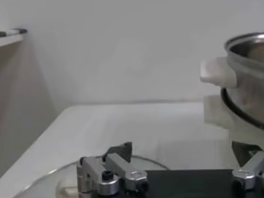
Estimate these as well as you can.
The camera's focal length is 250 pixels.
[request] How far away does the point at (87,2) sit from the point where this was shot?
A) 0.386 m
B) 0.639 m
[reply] B
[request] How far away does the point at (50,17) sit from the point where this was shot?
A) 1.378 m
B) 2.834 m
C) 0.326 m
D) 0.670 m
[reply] D
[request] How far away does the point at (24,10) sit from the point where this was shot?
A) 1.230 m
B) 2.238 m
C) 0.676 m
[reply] C
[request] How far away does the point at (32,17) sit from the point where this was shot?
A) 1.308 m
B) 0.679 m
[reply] B
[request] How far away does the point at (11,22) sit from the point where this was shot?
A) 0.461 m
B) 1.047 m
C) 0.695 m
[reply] C
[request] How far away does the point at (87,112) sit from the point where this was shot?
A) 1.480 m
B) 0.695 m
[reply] B
